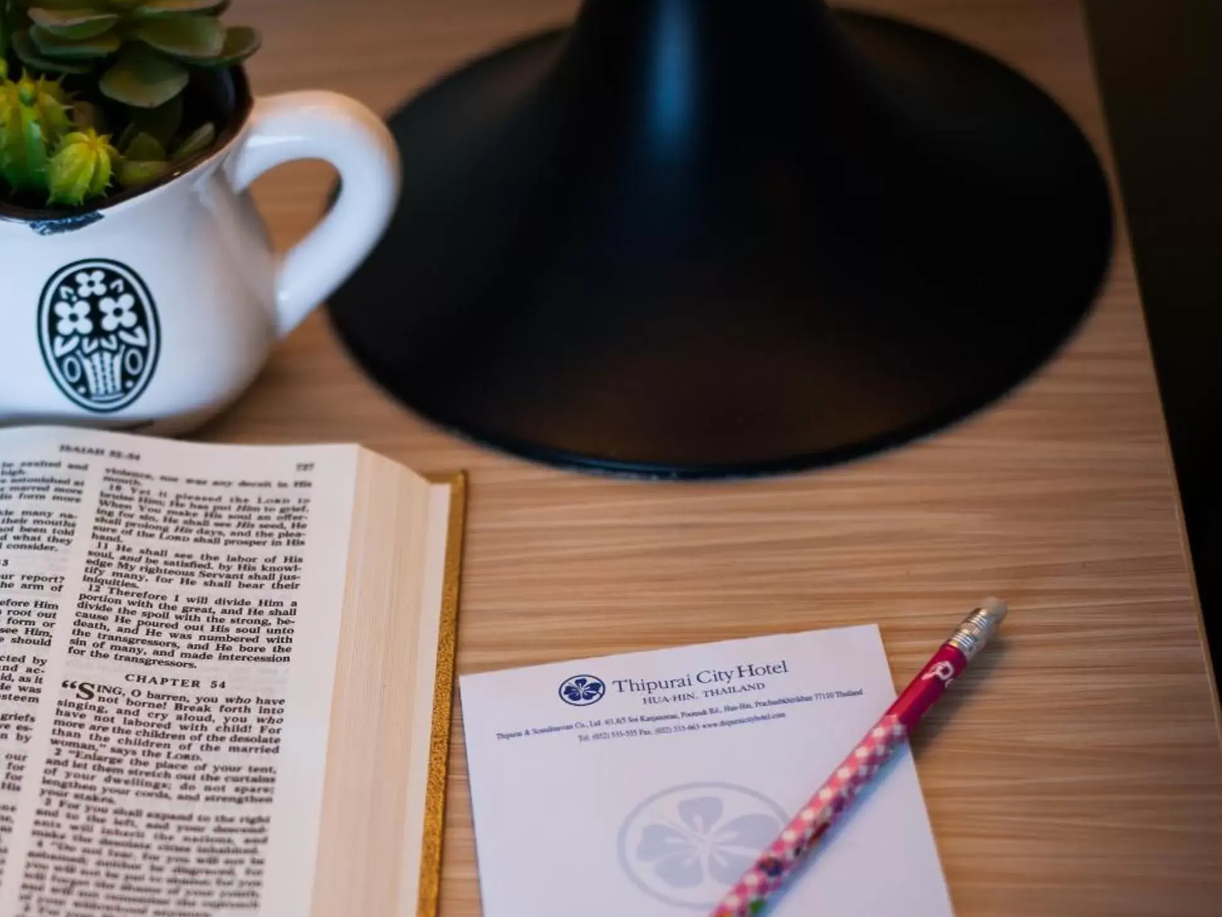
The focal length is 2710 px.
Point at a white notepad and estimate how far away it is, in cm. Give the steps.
Pixel: (689, 816)
Edges: (478, 823), (923, 804)
Apparent size = √((923 - 478)² + (823 - 804)²) = 445 px
Actual size ≈ 10.5 cm
Distance = focal length × actual size / apparent size = 2710 × 10.5 / 445 = 63.9 cm
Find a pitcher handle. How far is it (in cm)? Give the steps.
Pixel: (355, 187)
Edges: (321, 91), (323, 300)
Apparent size = √((323 - 321)² + (300 - 91)²) = 209 px
Actual size ≈ 5.5 cm
Distance = focal length × actual size / apparent size = 2710 × 5.5 / 209 = 71.3 cm
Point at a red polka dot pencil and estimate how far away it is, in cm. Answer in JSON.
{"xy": [764, 874], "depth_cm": 61.7}
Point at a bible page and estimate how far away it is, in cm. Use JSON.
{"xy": [86, 774], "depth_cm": 64.8}
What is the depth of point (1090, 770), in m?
0.640
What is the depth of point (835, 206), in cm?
72.6
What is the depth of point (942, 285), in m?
0.722
